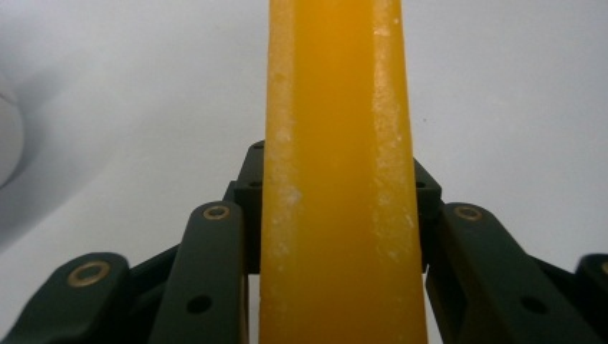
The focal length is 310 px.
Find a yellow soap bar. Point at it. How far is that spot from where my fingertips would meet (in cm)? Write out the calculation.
Where the fingertips would meet: pixel (317, 158), depth ≈ 10.8 cm
Yellow soap bar: pixel (340, 291), depth ≈ 6.7 cm
Forward = object depth − fingertip depth = 6.7 − 10.8 = -4.1 cm
Right of the fingertips ≈ 0.3 cm
Down from the fingertips ≈ 3.1 cm
Straight-line distance = √(forward² + right² + down²) = √((-4.1)² + 0.3² + 3.1²) = 5.1 cm
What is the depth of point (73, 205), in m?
0.161
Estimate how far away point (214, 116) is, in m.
0.179
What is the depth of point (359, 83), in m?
0.079
